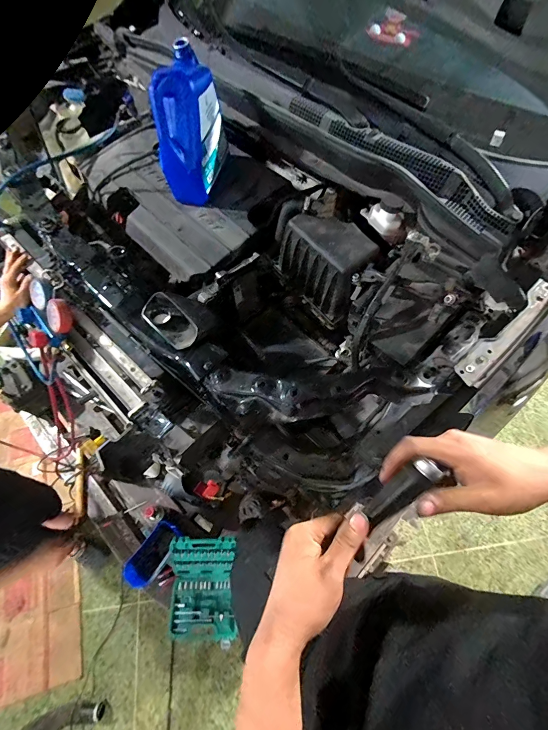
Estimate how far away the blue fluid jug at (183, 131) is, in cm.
79.1
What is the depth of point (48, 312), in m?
0.720
